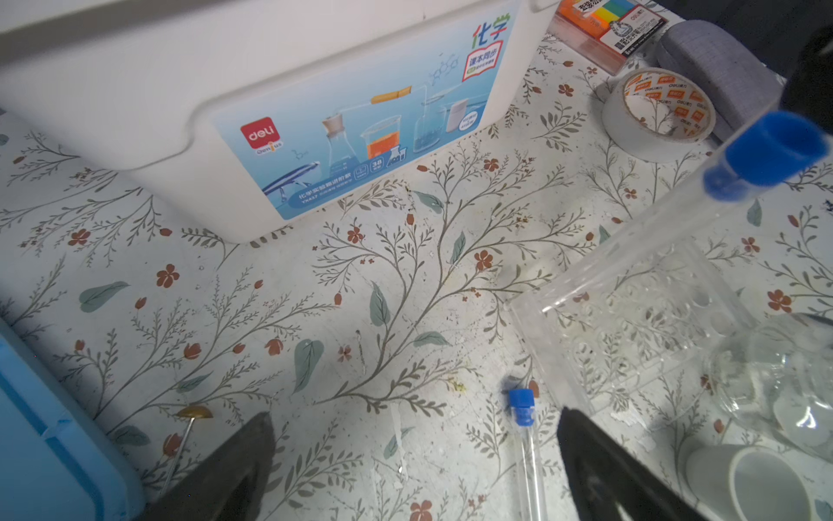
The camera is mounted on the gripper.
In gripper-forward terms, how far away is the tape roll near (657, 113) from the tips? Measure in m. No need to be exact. 0.27 metres
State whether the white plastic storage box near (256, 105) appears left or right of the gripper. Left
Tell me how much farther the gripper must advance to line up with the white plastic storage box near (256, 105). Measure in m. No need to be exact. 0.09 metres
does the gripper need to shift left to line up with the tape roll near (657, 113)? No
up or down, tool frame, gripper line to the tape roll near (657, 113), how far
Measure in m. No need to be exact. 0.08 metres up
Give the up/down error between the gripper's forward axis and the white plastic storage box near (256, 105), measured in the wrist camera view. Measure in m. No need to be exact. 0.09 metres up
